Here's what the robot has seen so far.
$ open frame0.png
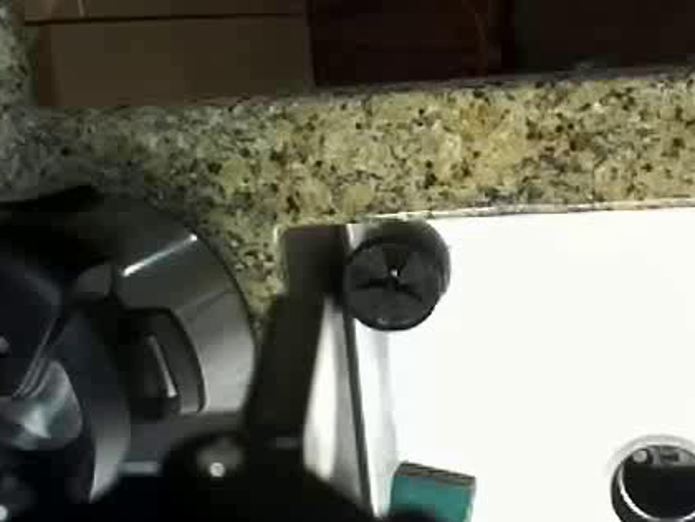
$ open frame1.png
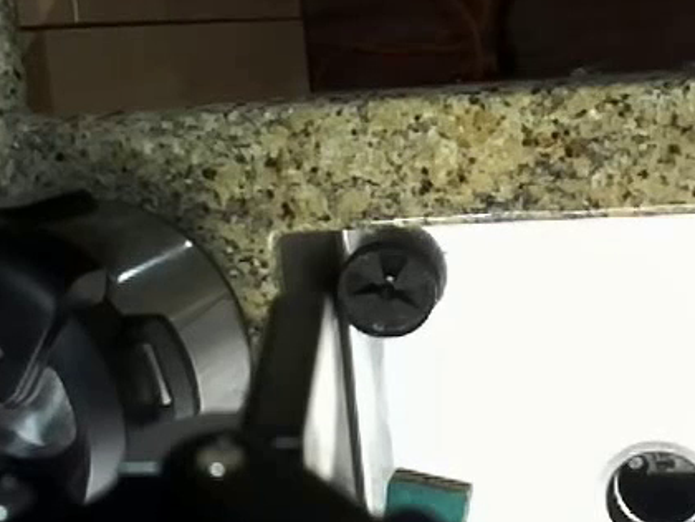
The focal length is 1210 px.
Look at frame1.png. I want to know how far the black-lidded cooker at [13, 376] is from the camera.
The black-lidded cooker at [13, 376] is at a depth of 68.8 centimetres.
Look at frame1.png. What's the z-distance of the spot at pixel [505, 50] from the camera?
From the lens, the spot at pixel [505, 50] is about 166.0 centimetres away.
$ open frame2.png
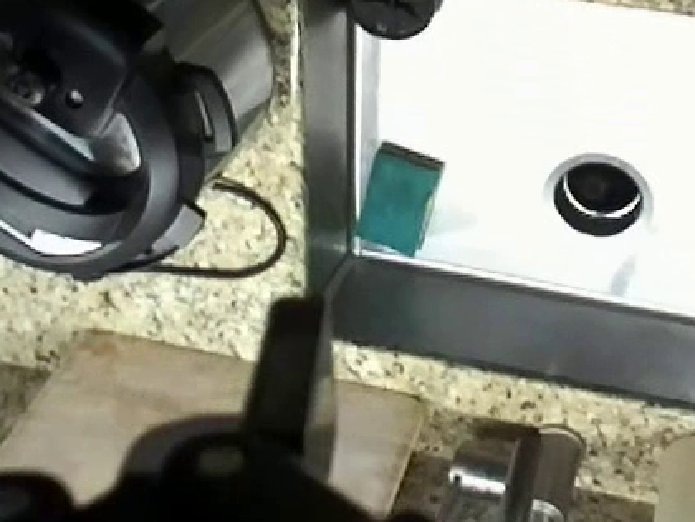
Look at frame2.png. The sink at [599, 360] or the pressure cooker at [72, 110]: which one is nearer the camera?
Of the sink at [599, 360] and the pressure cooker at [72, 110], nearest the camera position is the pressure cooker.
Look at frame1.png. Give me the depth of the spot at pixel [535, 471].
From the lens, the spot at pixel [535, 471] is about 104.8 centimetres away.
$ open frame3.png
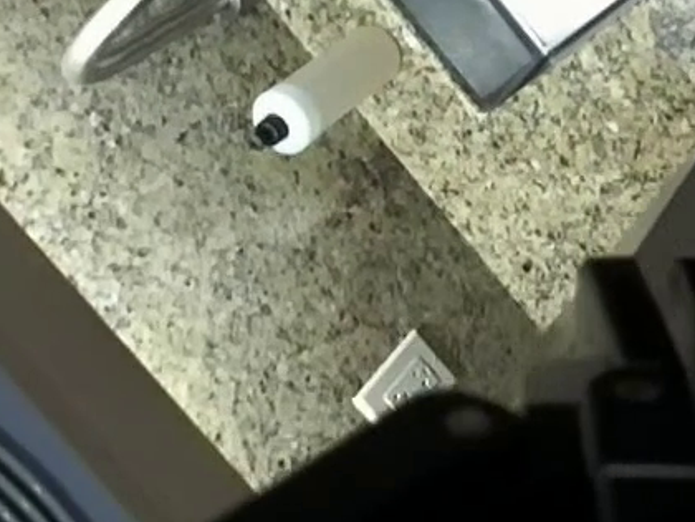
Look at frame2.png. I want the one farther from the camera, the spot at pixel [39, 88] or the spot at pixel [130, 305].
Between the spot at pixel [39, 88] and the spot at pixel [130, 305], the one lying at greater depth is the spot at pixel [130, 305].
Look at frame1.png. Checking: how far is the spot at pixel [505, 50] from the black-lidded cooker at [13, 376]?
The actual distance between the spot at pixel [505, 50] and the black-lidded cooker at [13, 376] is close to 111.0 centimetres.
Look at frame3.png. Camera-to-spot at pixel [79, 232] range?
The camera depth at the spot at pixel [79, 232] is 106.4 centimetres.
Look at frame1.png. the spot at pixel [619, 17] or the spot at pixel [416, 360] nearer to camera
Of the spot at pixel [619, 17] and the spot at pixel [416, 360], nearest the camera position is the spot at pixel [416, 360].
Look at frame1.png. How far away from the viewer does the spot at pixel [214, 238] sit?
From where the picture was taken, the spot at pixel [214, 238] is about 91.0 centimetres away.
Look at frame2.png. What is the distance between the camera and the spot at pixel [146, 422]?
Along the camera's viewing axis, the spot at pixel [146, 422] is 120.6 centimetres out.
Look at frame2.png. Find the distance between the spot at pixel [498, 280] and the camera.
The spot at pixel [498, 280] is at a depth of 129.8 centimetres.
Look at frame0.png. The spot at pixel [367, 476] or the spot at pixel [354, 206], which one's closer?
Of the two, the spot at pixel [354, 206] and the spot at pixel [367, 476], the one nearest the camera is the spot at pixel [354, 206].
